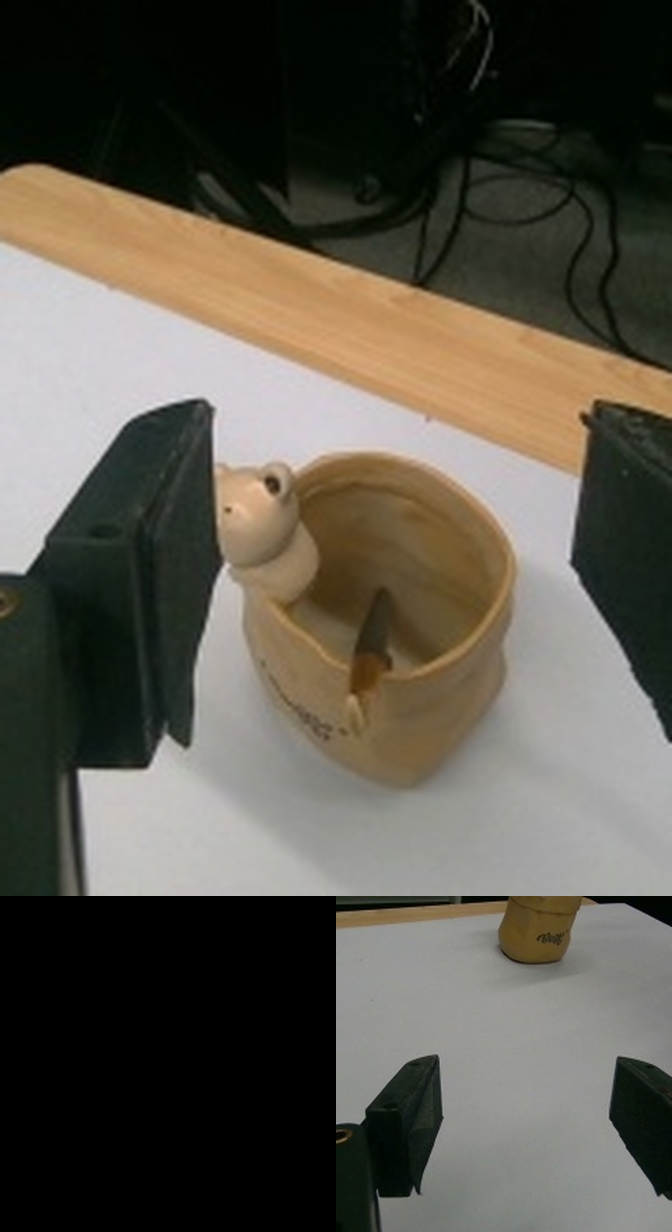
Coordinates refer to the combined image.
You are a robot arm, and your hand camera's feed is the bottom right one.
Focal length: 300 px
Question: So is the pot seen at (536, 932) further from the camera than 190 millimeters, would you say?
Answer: Yes.

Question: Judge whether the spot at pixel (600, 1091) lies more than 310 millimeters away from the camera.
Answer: No.

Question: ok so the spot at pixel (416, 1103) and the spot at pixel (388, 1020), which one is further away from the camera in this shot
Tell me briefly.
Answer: The spot at pixel (388, 1020) sits farther back.

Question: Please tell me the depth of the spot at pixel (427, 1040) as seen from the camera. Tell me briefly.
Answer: Approximately 240 millimeters.

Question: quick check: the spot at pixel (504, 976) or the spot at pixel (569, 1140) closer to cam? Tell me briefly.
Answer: Going with the spot at pixel (569, 1140).

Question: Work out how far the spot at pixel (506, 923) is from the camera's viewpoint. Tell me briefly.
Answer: I'd say 341 millimeters.

